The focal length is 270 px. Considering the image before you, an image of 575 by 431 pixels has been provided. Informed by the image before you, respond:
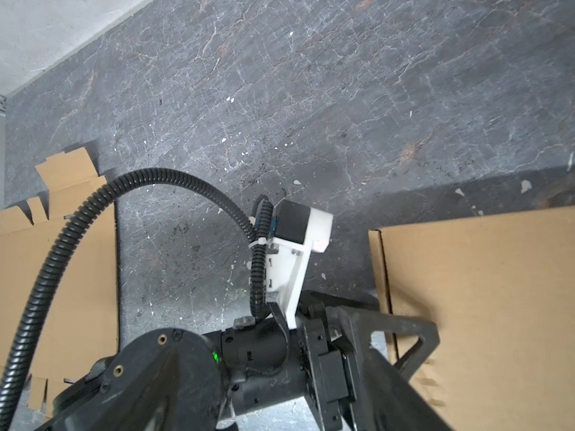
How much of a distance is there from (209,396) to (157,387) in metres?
0.06

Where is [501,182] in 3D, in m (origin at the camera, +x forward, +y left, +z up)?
(0.248, -0.188, 0.028)

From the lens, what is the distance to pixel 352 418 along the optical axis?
0.17m

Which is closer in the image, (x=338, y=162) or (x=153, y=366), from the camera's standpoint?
(x=153, y=366)

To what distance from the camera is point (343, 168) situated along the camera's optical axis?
0.976 ft

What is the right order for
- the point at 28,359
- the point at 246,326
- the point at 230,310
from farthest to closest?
the point at 230,310
the point at 246,326
the point at 28,359

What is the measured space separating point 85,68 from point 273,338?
0.59 m

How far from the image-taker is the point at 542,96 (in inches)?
9.52

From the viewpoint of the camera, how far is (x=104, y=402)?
0.369 feet

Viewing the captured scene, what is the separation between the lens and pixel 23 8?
1.411ft

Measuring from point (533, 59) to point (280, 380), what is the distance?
328 millimetres

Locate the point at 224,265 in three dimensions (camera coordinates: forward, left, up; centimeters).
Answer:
(34.6, 8.5, -6.1)

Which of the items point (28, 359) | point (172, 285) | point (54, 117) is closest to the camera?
point (28, 359)

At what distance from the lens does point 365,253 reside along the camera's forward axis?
11.21 inches

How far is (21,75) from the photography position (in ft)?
1.85

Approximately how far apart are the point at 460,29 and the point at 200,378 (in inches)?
13.66

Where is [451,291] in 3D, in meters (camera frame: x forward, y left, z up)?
(0.232, -0.135, -0.059)

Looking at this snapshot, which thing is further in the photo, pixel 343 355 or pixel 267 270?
pixel 267 270

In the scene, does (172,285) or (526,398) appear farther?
(172,285)

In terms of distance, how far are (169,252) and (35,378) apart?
1.345ft

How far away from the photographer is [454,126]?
263 mm

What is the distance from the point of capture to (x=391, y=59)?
0.938ft

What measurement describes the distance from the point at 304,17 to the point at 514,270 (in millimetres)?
326
